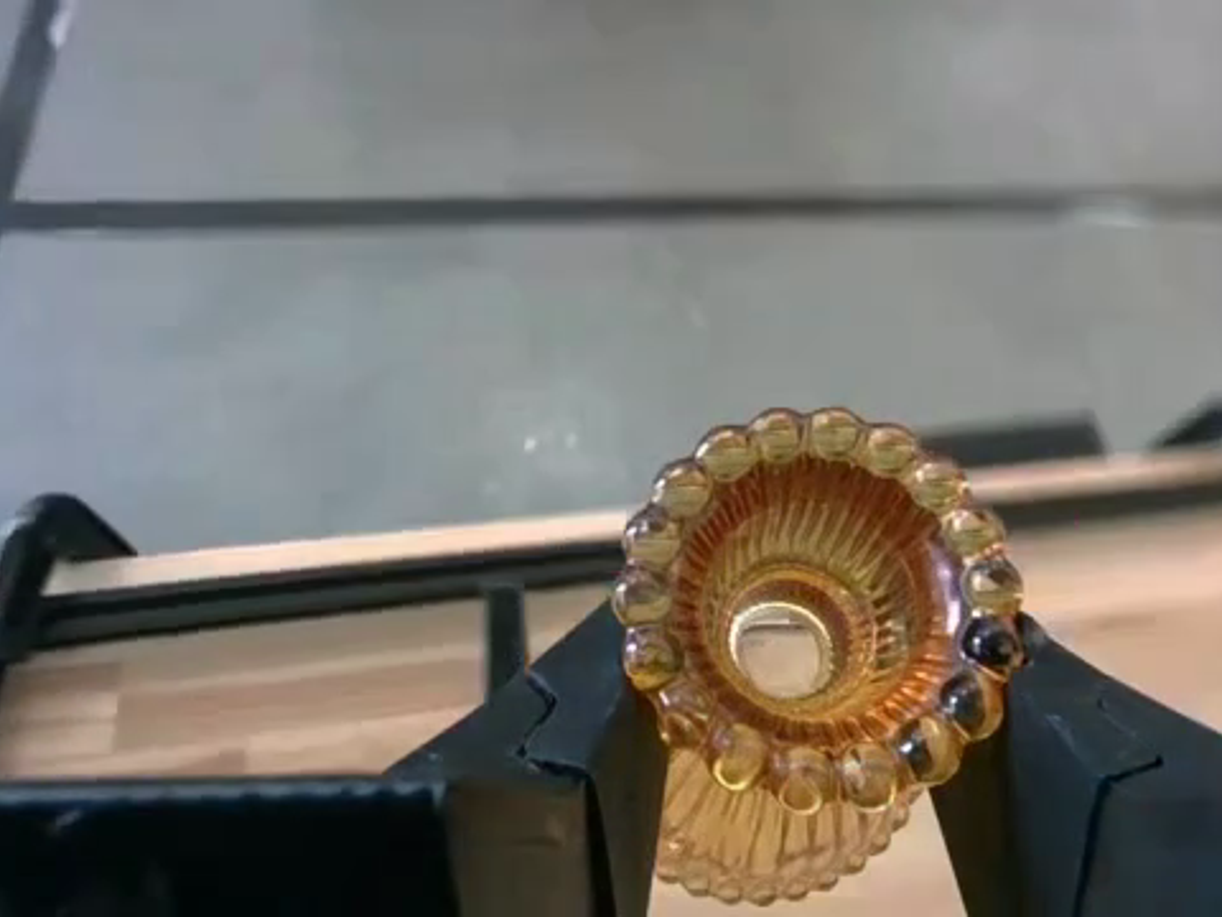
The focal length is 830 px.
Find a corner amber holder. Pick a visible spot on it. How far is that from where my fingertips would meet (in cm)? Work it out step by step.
Where the fingertips would meet: pixel (791, 611), depth ≈ 11.0 cm
Corner amber holder: pixel (818, 587), depth ≈ 9.3 cm
Ahead = object depth − fingertip depth = 9.3 − 11.0 = -1.7 cm
Right of the fingertips ≈ 0.2 cm
Down from the fingertips ≈ -0.5 cm
Straight-line distance = √(ahead² + right² + down²) = √((-1.7)² + 0.2² + (-0.5)²) = 1.8 cm
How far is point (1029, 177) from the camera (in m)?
2.002
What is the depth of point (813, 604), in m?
0.094
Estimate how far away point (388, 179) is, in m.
1.661
